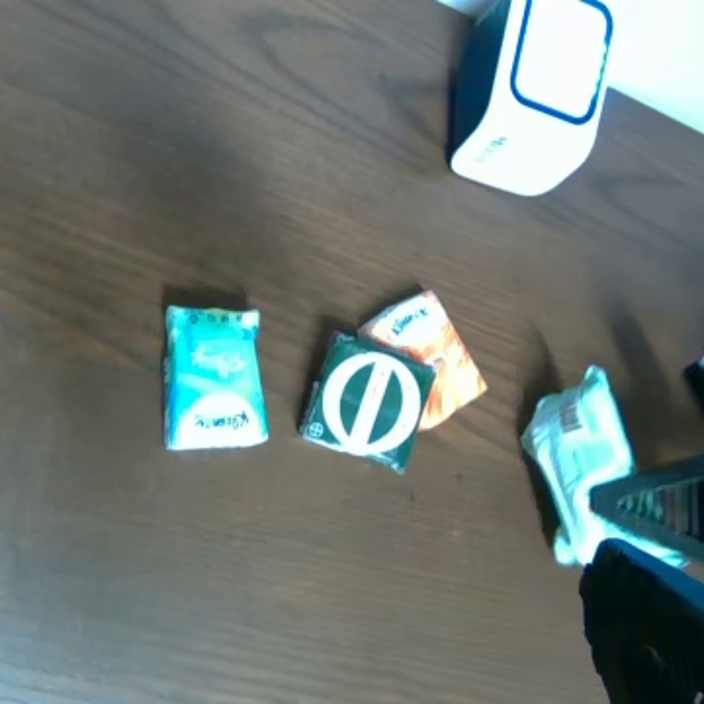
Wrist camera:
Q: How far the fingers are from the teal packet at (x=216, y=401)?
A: 23.6 cm
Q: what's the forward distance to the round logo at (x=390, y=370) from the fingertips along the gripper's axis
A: 24.8 cm
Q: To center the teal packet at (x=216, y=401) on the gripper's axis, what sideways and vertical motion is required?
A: Left 2.9 cm; down 9.6 cm
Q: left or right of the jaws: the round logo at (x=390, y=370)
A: Right
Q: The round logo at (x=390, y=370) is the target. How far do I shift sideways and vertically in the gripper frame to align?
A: Right 6.7 cm; down 9.5 cm
